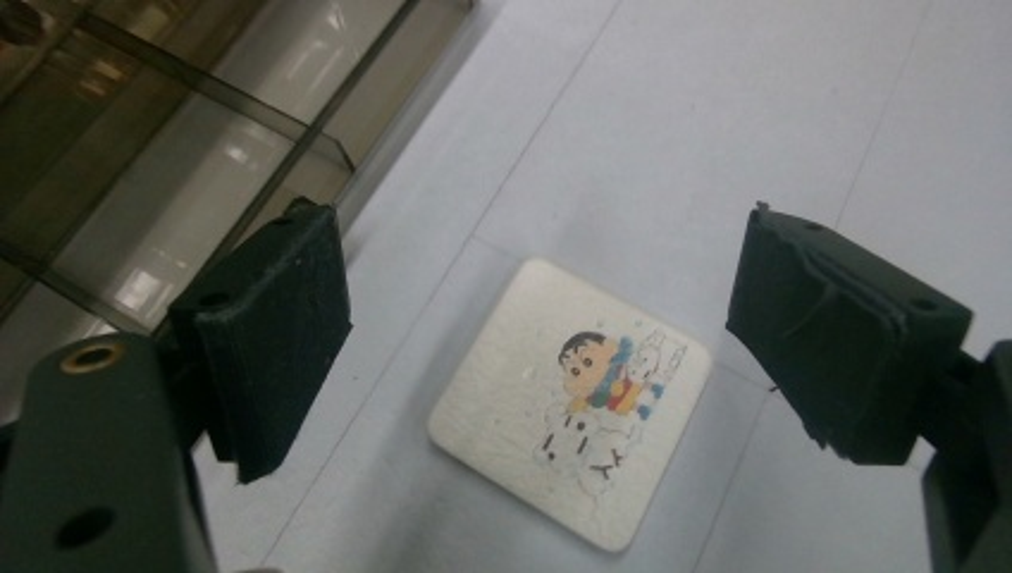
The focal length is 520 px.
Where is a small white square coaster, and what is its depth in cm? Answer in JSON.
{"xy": [566, 402], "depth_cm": 13.4}
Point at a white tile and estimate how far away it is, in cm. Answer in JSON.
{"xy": [819, 514], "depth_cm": 12.6}
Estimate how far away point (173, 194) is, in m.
0.163
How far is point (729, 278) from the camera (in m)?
0.146
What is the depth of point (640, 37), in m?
0.174
